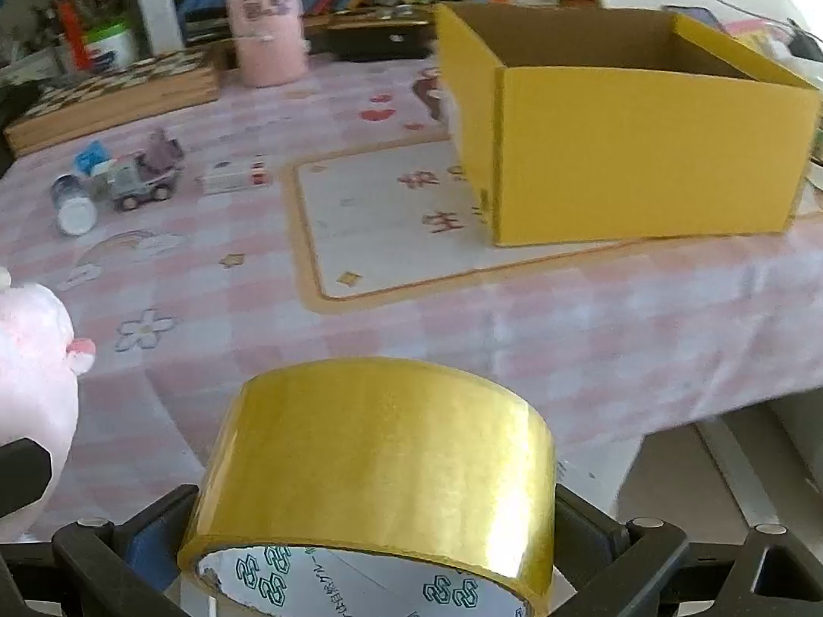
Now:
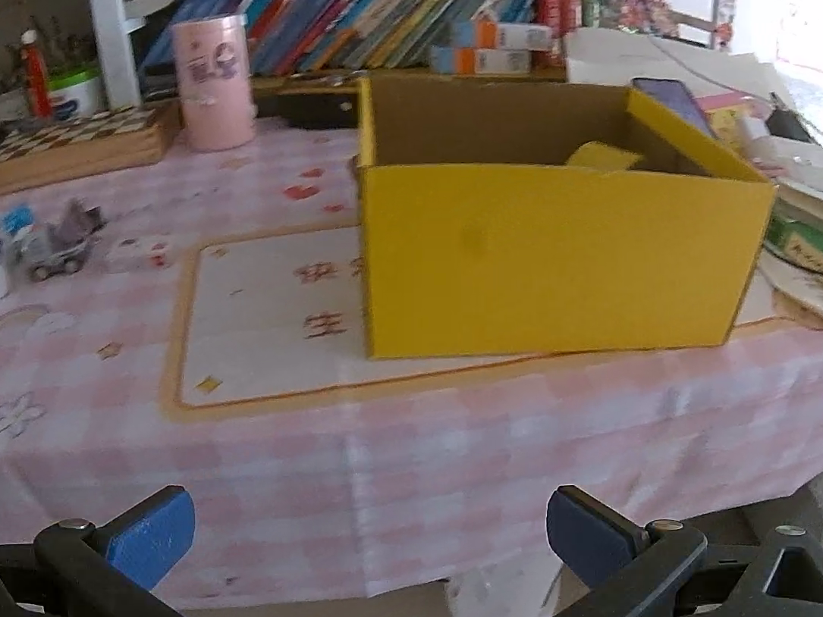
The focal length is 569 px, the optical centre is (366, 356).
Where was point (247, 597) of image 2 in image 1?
hidden
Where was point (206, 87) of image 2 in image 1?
[261, 25]
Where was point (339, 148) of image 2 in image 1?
[397, 76]
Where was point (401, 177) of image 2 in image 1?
[530, 77]
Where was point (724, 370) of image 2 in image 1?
[789, 253]
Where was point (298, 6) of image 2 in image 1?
out of view
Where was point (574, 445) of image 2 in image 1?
[675, 319]
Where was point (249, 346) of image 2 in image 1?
[377, 244]
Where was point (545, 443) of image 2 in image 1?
[652, 316]
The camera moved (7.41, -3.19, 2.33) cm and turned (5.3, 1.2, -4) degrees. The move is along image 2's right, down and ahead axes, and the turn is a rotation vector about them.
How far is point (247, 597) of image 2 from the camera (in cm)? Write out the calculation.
Match in image 1: hidden, so can't triangulate
Estimated depth ≈ 39.2 cm
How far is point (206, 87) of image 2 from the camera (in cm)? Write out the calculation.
Match in image 1: (261, 25)
Lens distortion: too large to triangulate
Estimated depth ≈ 57.6 cm
